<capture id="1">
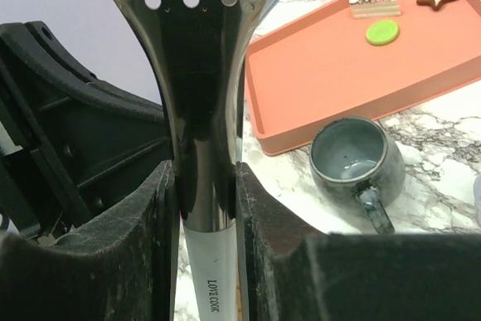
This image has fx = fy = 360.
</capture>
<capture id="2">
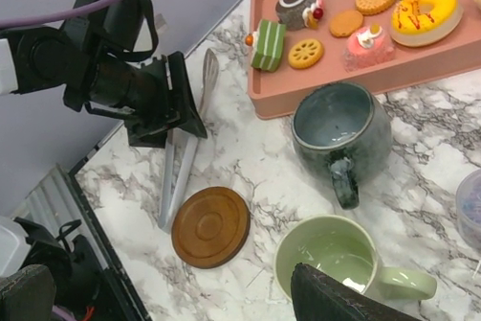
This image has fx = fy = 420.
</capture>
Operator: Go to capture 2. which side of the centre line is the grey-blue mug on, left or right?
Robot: Right.
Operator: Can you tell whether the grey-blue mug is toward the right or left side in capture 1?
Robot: Right.
